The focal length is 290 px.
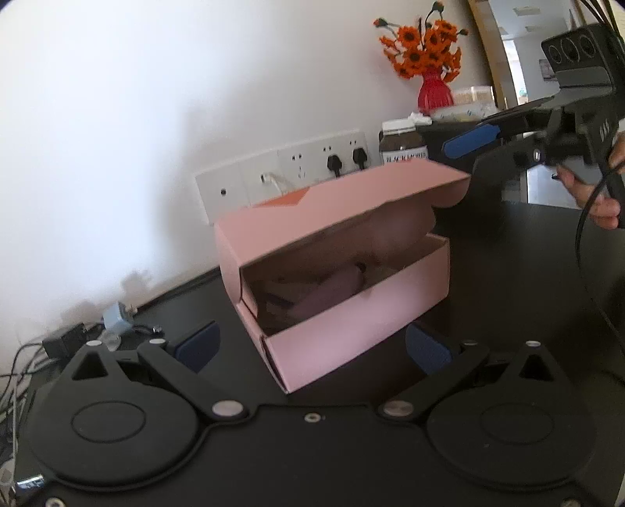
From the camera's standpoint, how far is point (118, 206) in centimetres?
38.2

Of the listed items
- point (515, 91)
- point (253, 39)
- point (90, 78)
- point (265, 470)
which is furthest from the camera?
point (515, 91)

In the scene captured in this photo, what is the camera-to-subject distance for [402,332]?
9.09 inches

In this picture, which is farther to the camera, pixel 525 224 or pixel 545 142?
pixel 525 224

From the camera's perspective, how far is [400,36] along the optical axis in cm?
52.8

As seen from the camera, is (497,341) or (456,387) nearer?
(456,387)

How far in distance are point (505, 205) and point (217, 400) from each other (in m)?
0.53

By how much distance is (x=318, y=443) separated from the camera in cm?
4.9

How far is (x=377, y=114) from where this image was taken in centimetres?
69.6

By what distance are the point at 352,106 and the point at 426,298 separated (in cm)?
56.6

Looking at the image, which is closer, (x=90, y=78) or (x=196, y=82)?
(x=90, y=78)

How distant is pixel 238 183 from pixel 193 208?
0.307ft

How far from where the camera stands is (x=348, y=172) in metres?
0.66

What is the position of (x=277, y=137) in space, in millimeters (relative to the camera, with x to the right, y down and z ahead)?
(-69, -230, 539)

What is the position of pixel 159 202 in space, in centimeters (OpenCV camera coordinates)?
(-25.0, -8.4, 42.4)

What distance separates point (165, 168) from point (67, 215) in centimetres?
18.4

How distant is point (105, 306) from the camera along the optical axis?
15.07 inches

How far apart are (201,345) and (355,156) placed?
0.62 metres

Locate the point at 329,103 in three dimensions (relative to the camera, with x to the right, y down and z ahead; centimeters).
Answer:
(3.7, -34.2, 60.1)

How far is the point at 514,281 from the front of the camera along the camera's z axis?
0.794 ft

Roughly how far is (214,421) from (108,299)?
45.5cm

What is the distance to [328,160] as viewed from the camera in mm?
614

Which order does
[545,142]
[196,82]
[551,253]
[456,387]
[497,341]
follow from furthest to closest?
1. [196,82]
2. [551,253]
3. [497,341]
4. [545,142]
5. [456,387]
